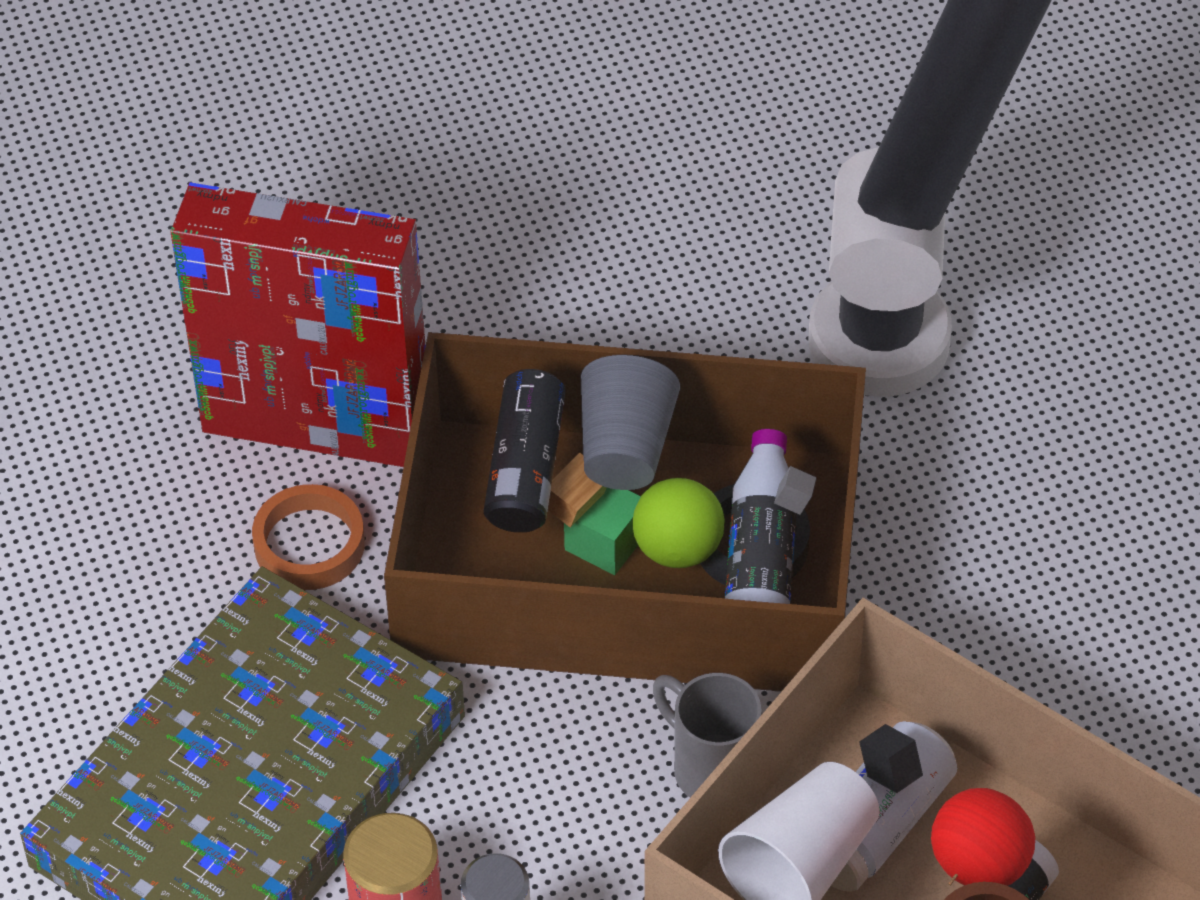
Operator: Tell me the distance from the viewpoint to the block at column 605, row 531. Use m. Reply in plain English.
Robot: About 3.10 m.
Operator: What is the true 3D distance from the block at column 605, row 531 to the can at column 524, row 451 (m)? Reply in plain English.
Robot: roughly 0.11 m
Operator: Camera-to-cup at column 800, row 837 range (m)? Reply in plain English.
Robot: 2.81 m or so.
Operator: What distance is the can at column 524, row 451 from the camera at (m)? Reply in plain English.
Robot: Its depth is about 3.05 m.
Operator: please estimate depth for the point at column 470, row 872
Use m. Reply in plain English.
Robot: 2.81 m or so.
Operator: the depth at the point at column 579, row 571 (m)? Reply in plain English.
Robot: I'd say 3.14 m.
